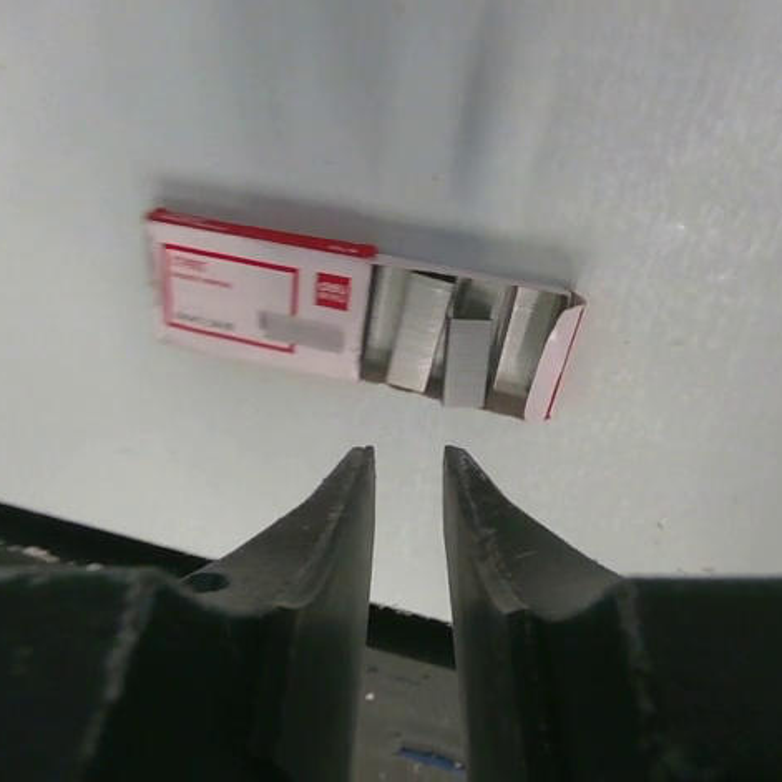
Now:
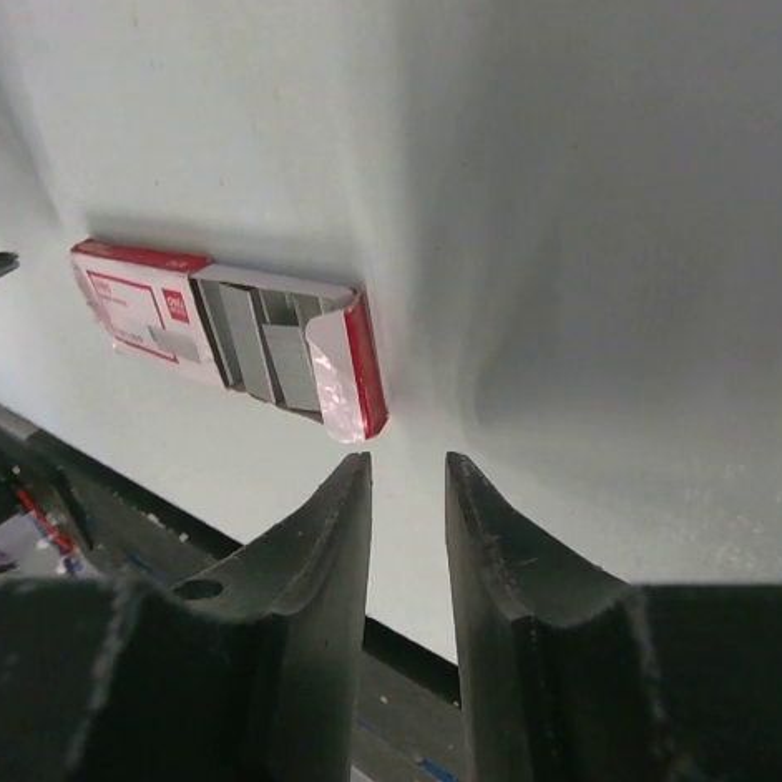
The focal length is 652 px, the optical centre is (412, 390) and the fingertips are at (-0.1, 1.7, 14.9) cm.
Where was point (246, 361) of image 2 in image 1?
[406, 353]
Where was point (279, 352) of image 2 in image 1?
[461, 346]
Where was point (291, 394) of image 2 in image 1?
[454, 388]
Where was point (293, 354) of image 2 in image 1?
[478, 348]
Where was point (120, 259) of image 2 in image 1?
[247, 236]
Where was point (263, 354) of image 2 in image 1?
[434, 347]
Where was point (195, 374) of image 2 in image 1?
[315, 365]
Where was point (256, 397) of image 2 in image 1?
[402, 389]
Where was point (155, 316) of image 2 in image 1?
[284, 301]
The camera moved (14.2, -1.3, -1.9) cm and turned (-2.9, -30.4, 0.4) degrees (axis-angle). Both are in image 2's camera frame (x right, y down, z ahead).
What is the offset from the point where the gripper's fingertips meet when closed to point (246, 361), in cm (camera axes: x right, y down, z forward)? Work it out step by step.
Match in image 1: (406, 353)
Lens distortion: small
Without the rotation = (406, 353) rotated by (2.9, 30.4, -0.4) degrees = (787, 309)
Parallax in x = 787 − 246 = 541 px
Pixels from centre = 787 − 412 = 375 px
Depth = (focal length × move right − pixels from centre × move ahead) ÷ parallax = (652 × 14.2 − 375 × (-1.9)) ÷ 541 = (9258.4 − (-712.5)) ÷ 541 = 9970.9 ÷ 541 = 18.4 cm
Right of the camera = (x − centre x) × depth ÷ focal length = (246 − 412) × 18.4 ÷ 652 = -4.7 cm
Down from the camera = (y − centre y) × depth ÷ focal length = (361 − 390) × 18.4 ÷ 652 = -0.8 cm
From the fingertips = (right, down, depth) − fingertips = (-4.7, -0.8, 18.4) − (-0.1, 1.7, 14.9) = (-4.6, -2.5, 3.5) cm
Between the fingers? no
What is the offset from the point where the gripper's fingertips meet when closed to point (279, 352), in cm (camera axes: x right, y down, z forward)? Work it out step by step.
Match in image 1: (461, 346)
Lens distortion: small
Without the rotation = (461, 346) rotated by (2.9, 30.4, -0.4) degrees = (864, 297)
Parallax in x = 864 − 279 = 585 px
Pixels from centre = 864 − 412 = 452 px
Depth = (focal length × move right − pixels from centre × move ahead) ÷ parallax = (652 × 14.2 − 452 × (-1.9)) ÷ 585 = (9258.4 − (-858.8)) ÷ 585 = 10117.2 ÷ 585 = 17.3 cm
Right of the camera = (x − centre x) × depth ÷ focal length = (279 − 412) × 17.3 ÷ 652 = -3.5 cm
Down from the camera = (y − centre y) × depth ÷ focal length = (352 − 390) × 17.3 ÷ 652 = -1.0 cm
From the fingertips = (right, down, depth) − fingertips = (-3.5, -1.0, 17.3) − (-0.1, 1.7, 14.9) = (-3.4, -2.7, 2.4) cm
Between the fingers? no
